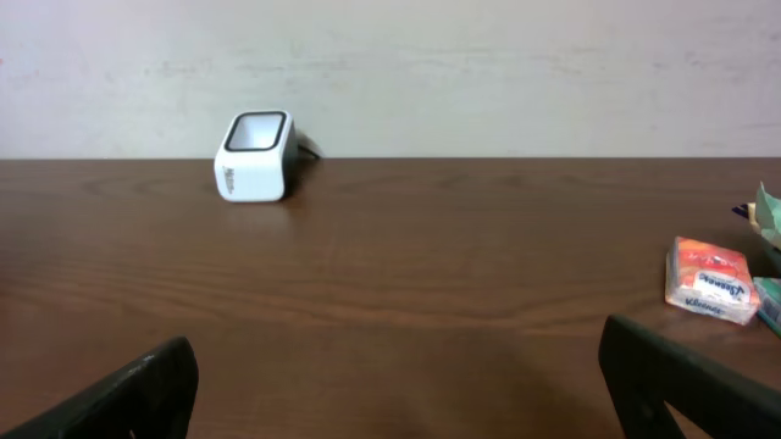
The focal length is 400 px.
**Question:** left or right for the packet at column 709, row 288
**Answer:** right

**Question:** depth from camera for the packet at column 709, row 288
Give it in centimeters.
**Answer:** 30.6cm

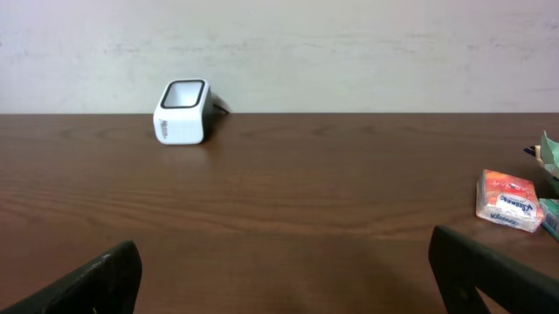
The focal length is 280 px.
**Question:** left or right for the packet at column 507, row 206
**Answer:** right

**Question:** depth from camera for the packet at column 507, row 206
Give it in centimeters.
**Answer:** 30.6cm

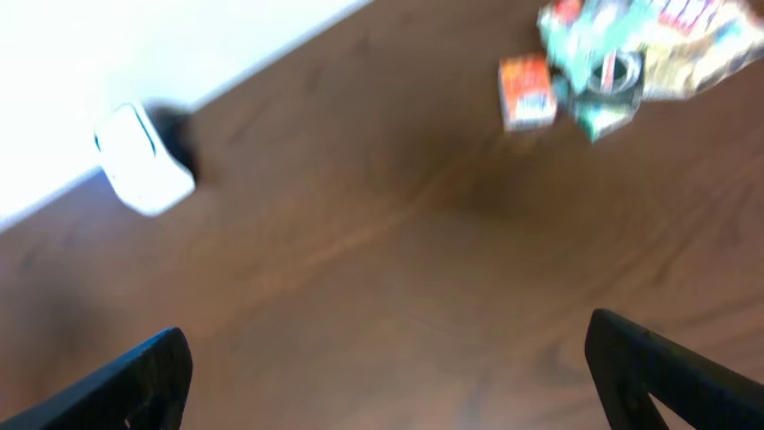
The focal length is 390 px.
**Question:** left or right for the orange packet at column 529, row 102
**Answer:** right

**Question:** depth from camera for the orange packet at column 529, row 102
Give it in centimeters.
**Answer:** 41.8cm

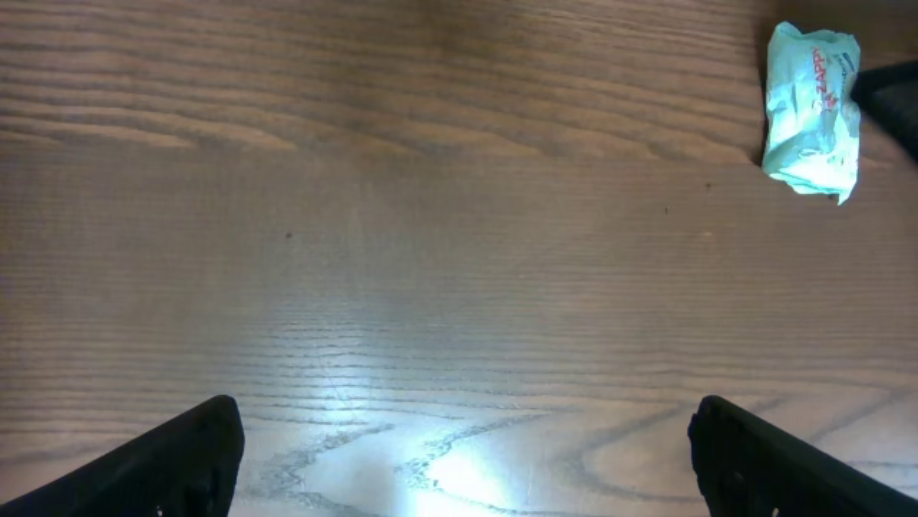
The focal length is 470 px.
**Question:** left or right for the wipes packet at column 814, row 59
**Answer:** right

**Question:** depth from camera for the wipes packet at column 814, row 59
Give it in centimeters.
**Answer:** 31.6cm

